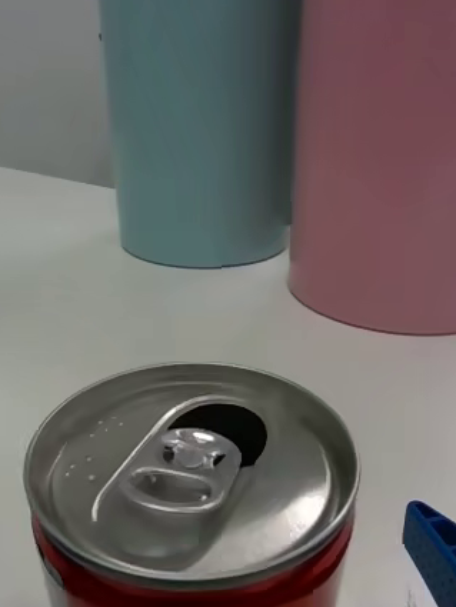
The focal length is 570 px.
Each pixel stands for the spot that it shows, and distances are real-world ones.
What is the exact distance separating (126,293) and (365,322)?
0.166 m

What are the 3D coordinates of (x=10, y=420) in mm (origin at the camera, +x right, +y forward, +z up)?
(-105, 261, -56)

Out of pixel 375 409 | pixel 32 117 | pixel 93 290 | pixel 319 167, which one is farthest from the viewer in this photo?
pixel 32 117

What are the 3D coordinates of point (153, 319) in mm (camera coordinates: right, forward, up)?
(-49, 365, -11)

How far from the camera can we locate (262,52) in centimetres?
39.6

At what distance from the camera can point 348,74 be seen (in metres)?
0.314

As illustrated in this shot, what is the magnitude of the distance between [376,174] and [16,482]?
24.3 centimetres

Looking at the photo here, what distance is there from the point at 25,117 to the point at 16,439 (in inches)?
62.49

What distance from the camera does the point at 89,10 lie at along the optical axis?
1747mm

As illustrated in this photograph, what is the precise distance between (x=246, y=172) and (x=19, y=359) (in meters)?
0.215

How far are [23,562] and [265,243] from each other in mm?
326

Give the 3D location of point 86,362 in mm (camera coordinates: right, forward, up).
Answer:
(-80, 314, -33)

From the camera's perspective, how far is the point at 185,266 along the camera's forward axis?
1.478 feet

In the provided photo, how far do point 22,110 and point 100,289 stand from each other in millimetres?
1421

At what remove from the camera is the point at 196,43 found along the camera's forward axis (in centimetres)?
38.2

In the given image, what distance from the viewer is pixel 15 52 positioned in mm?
1568

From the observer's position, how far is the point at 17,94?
160.3 centimetres

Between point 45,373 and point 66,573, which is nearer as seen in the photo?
point 66,573

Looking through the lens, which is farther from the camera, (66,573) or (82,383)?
(82,383)

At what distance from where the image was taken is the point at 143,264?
1.498ft

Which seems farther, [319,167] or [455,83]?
[319,167]

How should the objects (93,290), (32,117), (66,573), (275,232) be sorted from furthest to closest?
(32,117)
(275,232)
(93,290)
(66,573)

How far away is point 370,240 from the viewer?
33.8 centimetres
